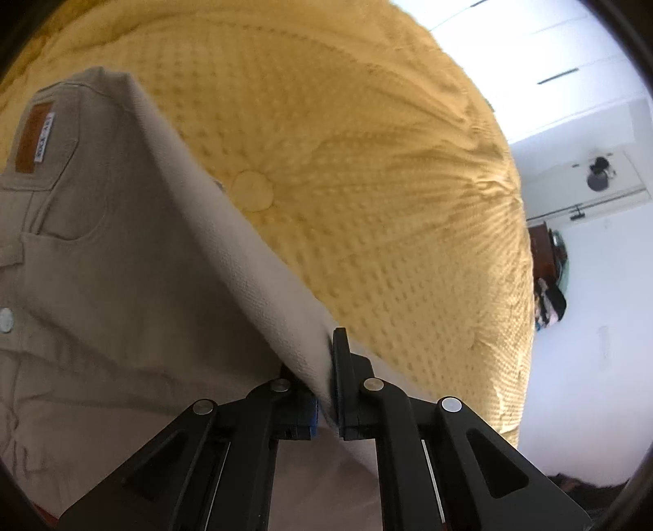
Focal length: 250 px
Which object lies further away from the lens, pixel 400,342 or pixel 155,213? pixel 400,342
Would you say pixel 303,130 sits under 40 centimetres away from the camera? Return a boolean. True
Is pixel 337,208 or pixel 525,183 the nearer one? pixel 337,208
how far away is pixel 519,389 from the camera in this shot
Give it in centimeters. 53.3
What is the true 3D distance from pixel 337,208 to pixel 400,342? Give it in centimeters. 15.6
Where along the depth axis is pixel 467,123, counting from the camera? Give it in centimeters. 59.1
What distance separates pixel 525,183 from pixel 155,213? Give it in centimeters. 347.4
